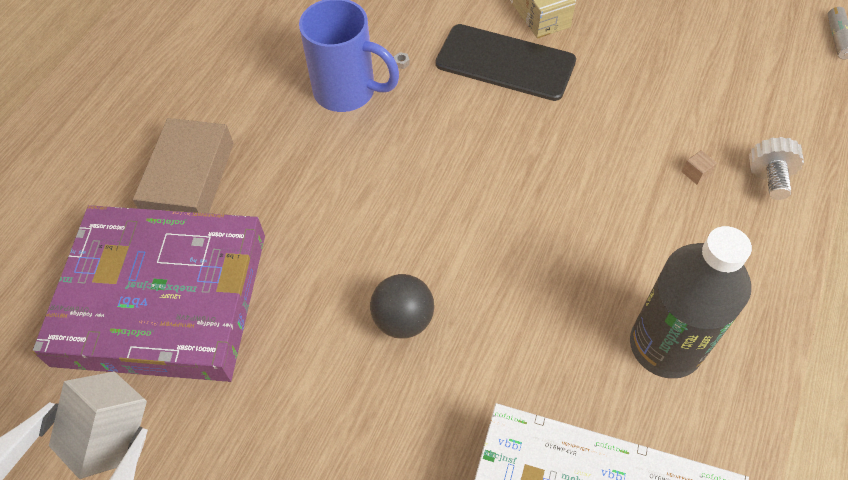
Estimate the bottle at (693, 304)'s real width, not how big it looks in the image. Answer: That'd be about 2.5 inches.
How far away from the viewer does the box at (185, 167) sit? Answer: Around 29.6 inches.
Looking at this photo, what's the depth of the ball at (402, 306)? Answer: I'd say 25.5 inches.
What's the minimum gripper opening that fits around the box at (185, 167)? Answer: Approximately 2.8 inches.
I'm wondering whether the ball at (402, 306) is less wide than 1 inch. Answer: No.
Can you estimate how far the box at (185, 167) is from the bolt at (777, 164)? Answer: I get 22.7 inches.
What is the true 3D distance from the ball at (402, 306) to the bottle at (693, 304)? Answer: The distance is about 9.1 inches.
